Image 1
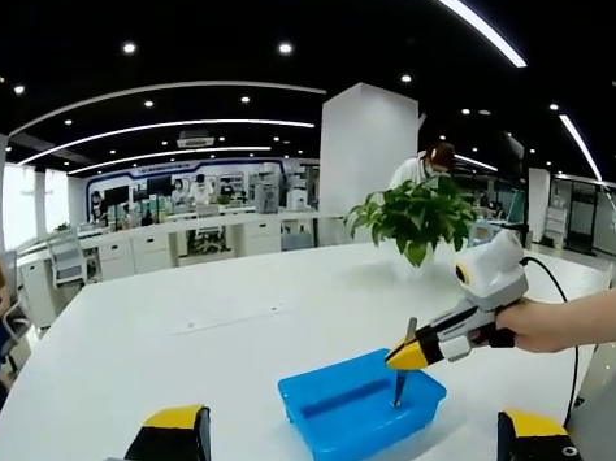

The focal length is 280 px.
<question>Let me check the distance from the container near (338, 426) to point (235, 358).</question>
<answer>230 mm</answer>
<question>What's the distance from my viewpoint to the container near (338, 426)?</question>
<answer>261 mm</answer>
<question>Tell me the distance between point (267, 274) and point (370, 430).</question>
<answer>724 mm</answer>
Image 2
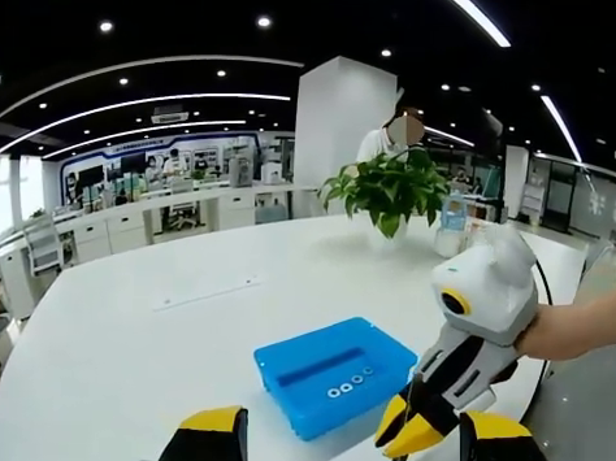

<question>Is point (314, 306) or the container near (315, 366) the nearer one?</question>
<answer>the container near (315, 366)</answer>
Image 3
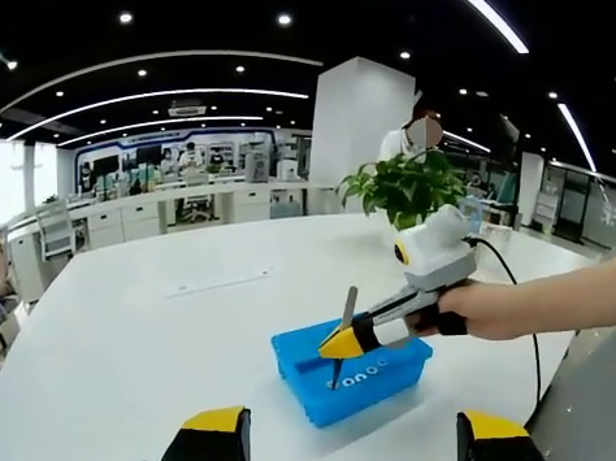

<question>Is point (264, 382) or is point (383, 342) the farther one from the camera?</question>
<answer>point (264, 382)</answer>
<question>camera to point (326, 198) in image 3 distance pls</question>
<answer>3596 mm</answer>
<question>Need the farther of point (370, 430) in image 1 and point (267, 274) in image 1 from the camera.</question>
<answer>point (267, 274) in image 1</answer>
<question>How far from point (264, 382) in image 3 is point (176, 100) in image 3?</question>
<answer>6067 mm</answer>
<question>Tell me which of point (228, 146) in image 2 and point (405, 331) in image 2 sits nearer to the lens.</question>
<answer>point (405, 331) in image 2</answer>
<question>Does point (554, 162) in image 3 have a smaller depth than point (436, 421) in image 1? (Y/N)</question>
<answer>N</answer>
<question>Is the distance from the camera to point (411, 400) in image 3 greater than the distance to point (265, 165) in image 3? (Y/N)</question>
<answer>N</answer>
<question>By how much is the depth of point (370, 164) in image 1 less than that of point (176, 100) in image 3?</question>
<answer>1653 mm</answer>
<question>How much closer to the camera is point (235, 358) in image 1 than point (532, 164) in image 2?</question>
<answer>3920 mm</answer>
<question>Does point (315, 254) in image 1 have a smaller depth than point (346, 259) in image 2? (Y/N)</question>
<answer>N</answer>
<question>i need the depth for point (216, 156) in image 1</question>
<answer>5859 mm</answer>
